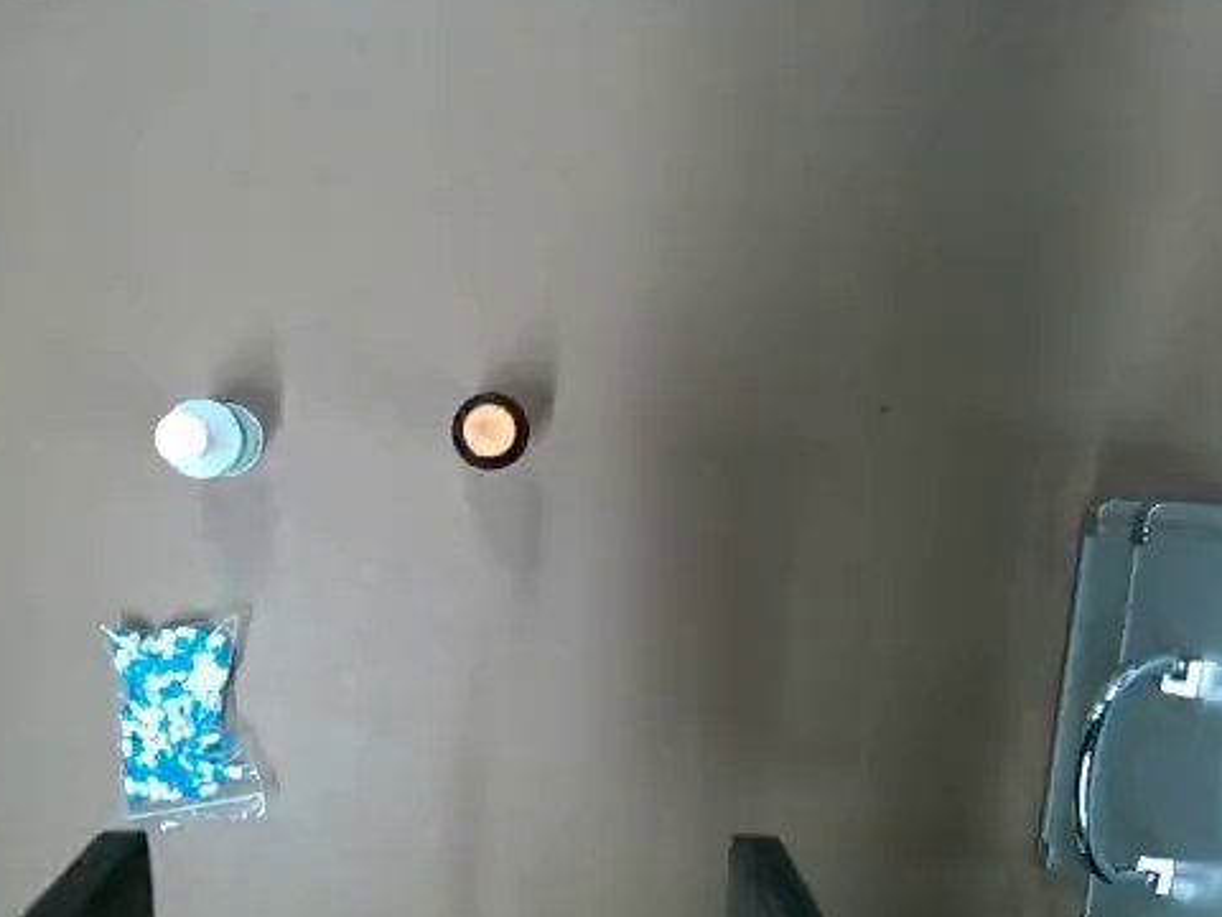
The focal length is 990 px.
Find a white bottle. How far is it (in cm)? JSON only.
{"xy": [207, 439], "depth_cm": 55.0}
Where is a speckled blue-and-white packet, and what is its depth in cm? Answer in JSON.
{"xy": [184, 757], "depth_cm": 64.9}
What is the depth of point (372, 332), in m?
0.63
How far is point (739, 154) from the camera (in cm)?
62.4
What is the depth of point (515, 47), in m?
0.62
